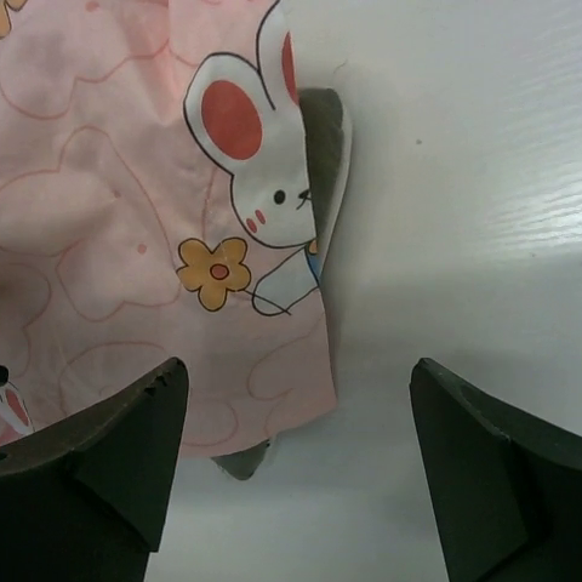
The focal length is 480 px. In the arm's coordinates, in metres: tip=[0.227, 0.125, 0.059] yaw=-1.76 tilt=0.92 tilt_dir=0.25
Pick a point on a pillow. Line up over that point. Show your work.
Pillow: at (326, 146)
Spot straight below the gripper: (377, 341)
Offset right in the image ≈ -0.019 m
Offset up in the image ≈ 0.085 m
Image right, in the arm's axes = (cos(yaw), sin(yaw)) = (cos(-1.76), sin(-1.76)) = (-0.188, -0.982)
Image up, in the arm's axes = (-sin(yaw), cos(yaw)) = (0.982, -0.188)
Move = offset right × image right + offset up × image up = -0.019 × (-0.188, -0.982) + 0.085 × (0.982, -0.188) = (0.087, 0.003) m
Target = tip + move = (0.227, 0.125) + (0.087, 0.003) = (0.314, 0.128) m
Length of the move = √(0.087² + 0.003²) = 0.087 m
Lined up already (within 0.02 m)? 0.087 ≥ 0.02, so no
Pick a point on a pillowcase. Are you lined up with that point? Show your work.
Pillowcase: at (95, 218)
Spot straight below the gripper: (377, 341)
Offset right in the image ≈ -0.070 m
Offset up in the image ≈ 0.050 m
Image right, in the arm's axes = (cos(yaw), sin(yaw)) = (cos(-1.76), sin(-1.76)) = (-0.188, -0.982)
Image up, in the arm's axes = (-sin(yaw), cos(yaw)) = (0.982, -0.188)
Move = offset right × image right + offset up × image up = -0.070 × (-0.188, -0.982) + 0.050 × (0.982, -0.188) = (0.062, 0.059) m
Target = tip + move = (0.227, 0.125) + (0.062, 0.059) = (0.289, 0.184) m
Length of the move = √(0.062² + 0.059²) = 0.086 m
Lined up (within 0.02 m)? 0.086 ≥ 0.02, so no
